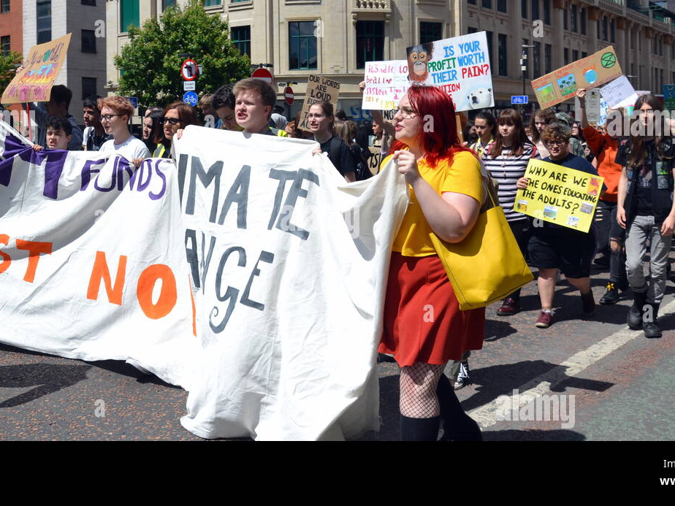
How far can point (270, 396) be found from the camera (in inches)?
163

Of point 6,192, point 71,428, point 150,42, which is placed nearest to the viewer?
point 71,428

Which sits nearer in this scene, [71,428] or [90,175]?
[71,428]

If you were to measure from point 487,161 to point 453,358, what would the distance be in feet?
15.1

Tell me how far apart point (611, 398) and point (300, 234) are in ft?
7.18

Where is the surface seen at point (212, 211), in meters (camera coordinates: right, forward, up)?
(-0.66, 4.55, 0.22)

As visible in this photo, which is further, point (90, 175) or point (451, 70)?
point (451, 70)

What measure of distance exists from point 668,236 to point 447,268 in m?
4.10

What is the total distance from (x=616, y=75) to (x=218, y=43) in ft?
123

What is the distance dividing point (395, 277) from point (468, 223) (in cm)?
43

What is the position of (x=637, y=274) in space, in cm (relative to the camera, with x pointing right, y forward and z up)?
(236, 685, -17)

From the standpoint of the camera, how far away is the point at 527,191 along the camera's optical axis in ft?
24.2

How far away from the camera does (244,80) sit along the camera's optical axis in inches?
191

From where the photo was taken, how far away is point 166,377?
5.19 meters

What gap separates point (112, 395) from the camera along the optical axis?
5095 mm

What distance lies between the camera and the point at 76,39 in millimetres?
55667

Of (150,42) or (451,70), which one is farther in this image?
(150,42)

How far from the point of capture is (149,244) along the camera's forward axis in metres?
5.52

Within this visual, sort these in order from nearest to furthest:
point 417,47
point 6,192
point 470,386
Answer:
point 470,386 < point 6,192 < point 417,47

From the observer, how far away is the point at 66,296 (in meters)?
5.93

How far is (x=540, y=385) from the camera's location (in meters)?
5.35

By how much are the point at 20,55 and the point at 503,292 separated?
5842 centimetres

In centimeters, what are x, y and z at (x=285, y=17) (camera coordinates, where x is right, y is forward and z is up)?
(-276, 4555, 1247)
